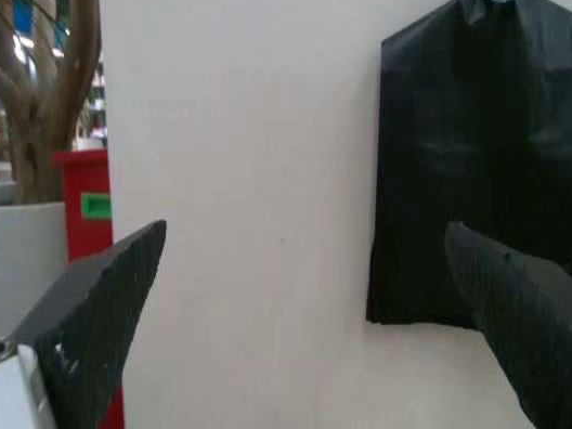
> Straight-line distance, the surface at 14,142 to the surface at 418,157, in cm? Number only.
90.9
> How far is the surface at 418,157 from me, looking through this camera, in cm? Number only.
50.1
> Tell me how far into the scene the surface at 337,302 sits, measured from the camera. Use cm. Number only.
57.6
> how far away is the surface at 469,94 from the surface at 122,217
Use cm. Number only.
52.8
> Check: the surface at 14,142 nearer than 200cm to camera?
Yes.
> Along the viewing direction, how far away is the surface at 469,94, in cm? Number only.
48.9
